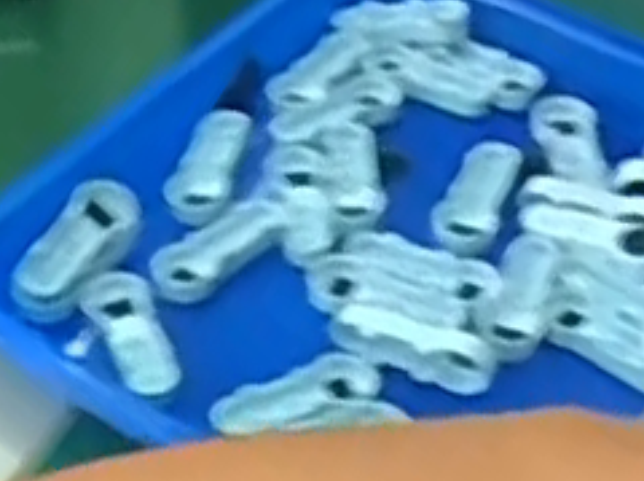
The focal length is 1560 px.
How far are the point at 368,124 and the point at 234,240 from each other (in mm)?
78

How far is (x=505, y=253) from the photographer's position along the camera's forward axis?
51.6 centimetres

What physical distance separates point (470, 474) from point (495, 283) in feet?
0.769

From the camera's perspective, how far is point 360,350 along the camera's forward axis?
0.487 metres

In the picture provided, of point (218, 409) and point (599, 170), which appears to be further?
point (599, 170)

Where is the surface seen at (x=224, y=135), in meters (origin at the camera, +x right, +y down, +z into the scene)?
(-0.035, -0.037, 0.549)

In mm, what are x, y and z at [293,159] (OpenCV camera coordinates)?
(-10, -28, 546)

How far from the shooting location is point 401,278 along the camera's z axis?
50.9 centimetres

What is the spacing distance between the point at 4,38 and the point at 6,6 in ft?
0.066

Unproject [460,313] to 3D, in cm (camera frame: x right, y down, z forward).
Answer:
(4.4, 2.3, 49.9)

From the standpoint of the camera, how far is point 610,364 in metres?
0.494

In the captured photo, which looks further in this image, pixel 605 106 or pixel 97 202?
pixel 605 106

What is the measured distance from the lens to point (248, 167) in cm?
54.8

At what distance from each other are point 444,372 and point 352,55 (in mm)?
148

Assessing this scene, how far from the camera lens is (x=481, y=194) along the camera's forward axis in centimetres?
53.8

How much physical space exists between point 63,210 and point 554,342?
16.3 cm

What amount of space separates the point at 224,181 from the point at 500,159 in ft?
0.319

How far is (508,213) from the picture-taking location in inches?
20.91

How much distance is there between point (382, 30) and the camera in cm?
58.7

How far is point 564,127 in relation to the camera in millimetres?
567
